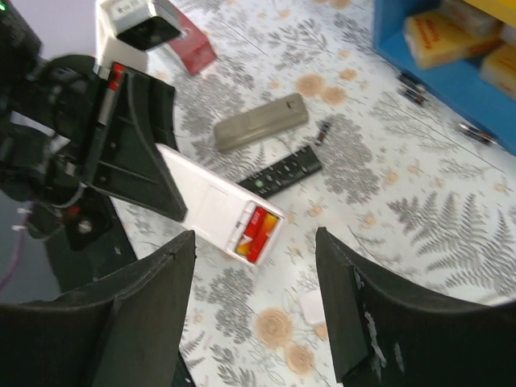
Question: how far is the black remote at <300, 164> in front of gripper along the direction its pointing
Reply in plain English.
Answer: To be level with the black remote at <300, 164>, the gripper must still advance 8.1 inches.

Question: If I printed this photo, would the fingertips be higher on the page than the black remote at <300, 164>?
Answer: No.

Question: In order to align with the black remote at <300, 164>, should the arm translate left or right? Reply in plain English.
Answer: Relative to my fingers, the black remote at <300, 164> is on my right.

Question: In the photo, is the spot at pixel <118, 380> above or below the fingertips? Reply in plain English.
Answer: In the photo, the spot at pixel <118, 380> is below the fingertips.

